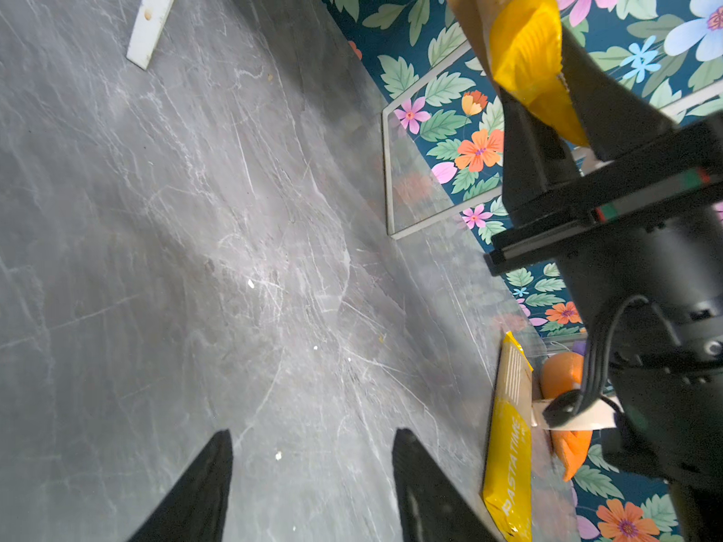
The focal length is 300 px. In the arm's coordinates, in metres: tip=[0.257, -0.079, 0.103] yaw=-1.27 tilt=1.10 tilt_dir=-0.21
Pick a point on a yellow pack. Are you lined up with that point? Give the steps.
Yellow pack: pixel (506, 493)
Going straight down, the gripper lands at: (184, 440)
Offset right in the picture ≈ 0.365 m
Offset up in the picture ≈ -0.064 m
Picture right, in the arm's axes = (cos(yaw), sin(yaw)) = (cos(-1.27), sin(-1.27)) = (0.296, -0.955)
Picture up, in the arm's axes = (-sin(yaw), cos(yaw)) = (0.955, 0.296)
Move = offset right × picture right + offset up × picture up = 0.365 × (0.296, -0.955) + (-0.064) × (0.955, 0.296) = (0.047, -0.368) m
New position = tip + move = (0.257, -0.079) + (0.047, -0.368) = (0.304, -0.447) m
Distance to move = √(0.047² + (-0.368)²) = 0.371 m
Lined up (within 0.02 m)? 0.371 ≥ 0.02, so no
